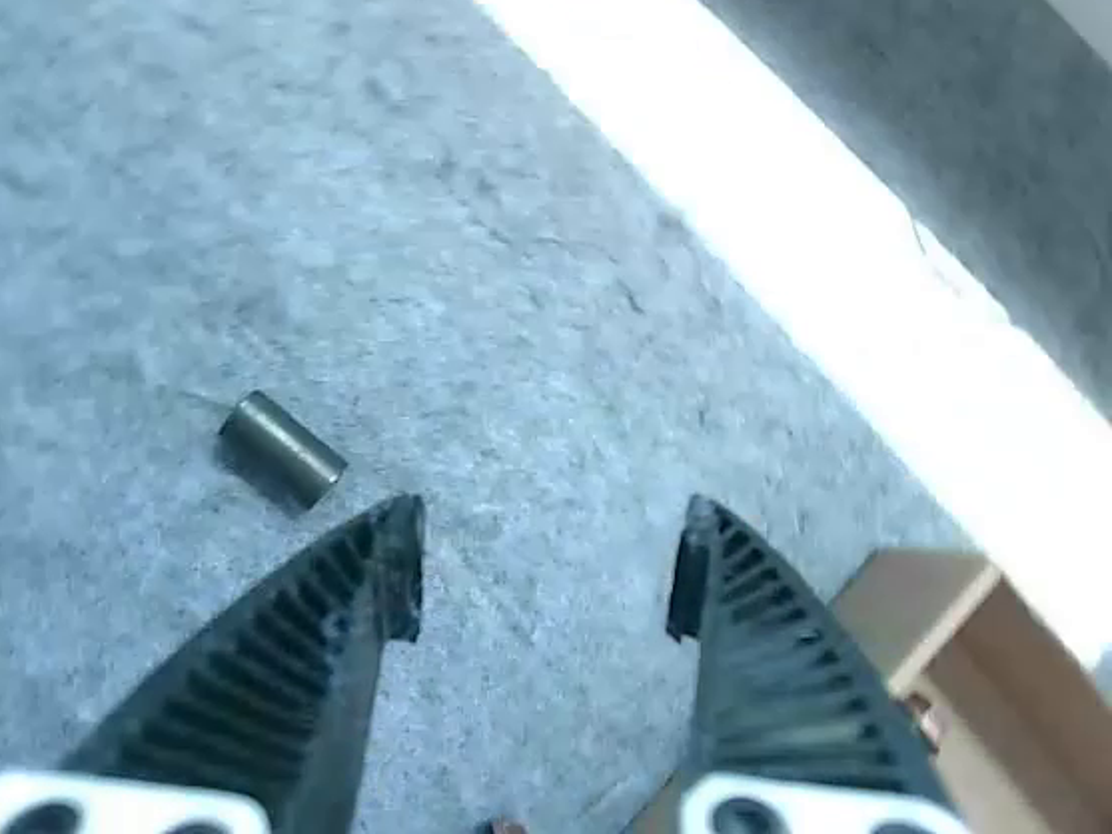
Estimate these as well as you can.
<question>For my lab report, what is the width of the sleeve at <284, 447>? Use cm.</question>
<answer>1.5 cm.</answer>
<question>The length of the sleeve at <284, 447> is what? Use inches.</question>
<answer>1.4 in.</answer>
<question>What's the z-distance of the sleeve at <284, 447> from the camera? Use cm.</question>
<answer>25.4 cm.</answer>
